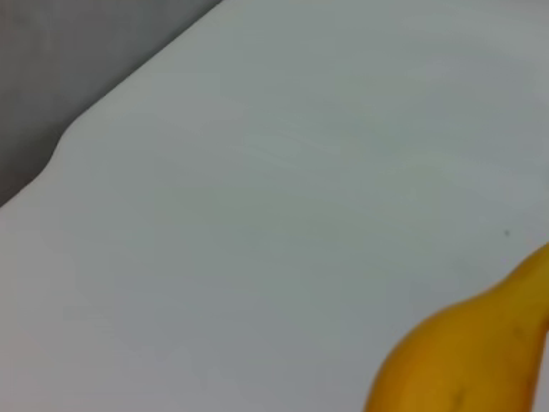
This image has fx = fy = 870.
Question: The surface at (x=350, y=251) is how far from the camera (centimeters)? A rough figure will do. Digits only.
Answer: 44

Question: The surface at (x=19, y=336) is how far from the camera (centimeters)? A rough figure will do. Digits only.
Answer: 46

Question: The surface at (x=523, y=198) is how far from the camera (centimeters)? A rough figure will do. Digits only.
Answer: 43

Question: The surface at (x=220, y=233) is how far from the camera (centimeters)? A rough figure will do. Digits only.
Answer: 47

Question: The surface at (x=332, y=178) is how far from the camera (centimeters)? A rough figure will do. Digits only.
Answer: 48

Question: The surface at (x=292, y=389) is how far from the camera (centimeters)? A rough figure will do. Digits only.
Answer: 39

